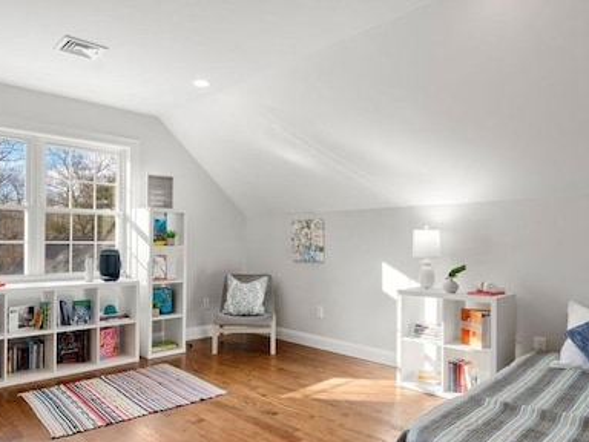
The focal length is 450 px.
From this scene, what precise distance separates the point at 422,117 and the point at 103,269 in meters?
3.04

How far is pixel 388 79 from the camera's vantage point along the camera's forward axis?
3.02 metres

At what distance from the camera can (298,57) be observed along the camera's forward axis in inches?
127

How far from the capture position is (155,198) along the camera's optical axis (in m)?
4.72

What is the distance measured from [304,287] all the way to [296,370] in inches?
46.0

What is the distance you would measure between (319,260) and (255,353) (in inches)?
46.9

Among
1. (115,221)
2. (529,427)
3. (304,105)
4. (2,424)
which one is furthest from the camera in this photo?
(115,221)

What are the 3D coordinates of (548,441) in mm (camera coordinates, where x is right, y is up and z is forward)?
(985, -855, 1700)

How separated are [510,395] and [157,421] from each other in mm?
2128

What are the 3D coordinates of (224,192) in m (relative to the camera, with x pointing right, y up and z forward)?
(-0.84, 0.33, 5.45)

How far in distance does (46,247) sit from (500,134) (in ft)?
13.0

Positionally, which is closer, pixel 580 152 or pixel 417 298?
pixel 580 152

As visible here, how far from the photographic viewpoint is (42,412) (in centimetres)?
296

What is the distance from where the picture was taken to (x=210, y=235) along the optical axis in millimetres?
5298

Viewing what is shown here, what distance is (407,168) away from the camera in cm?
372

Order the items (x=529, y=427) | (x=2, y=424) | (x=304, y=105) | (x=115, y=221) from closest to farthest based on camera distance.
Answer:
(x=529, y=427), (x=2, y=424), (x=304, y=105), (x=115, y=221)

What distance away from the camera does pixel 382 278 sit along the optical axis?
428 centimetres

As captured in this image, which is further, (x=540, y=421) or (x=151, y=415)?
(x=151, y=415)

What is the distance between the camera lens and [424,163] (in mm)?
3588

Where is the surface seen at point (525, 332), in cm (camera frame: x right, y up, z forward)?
(176, -85, 337)

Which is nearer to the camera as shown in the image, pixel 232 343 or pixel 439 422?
pixel 439 422

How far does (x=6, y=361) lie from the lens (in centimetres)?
352

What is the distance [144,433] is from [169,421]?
0.21 meters
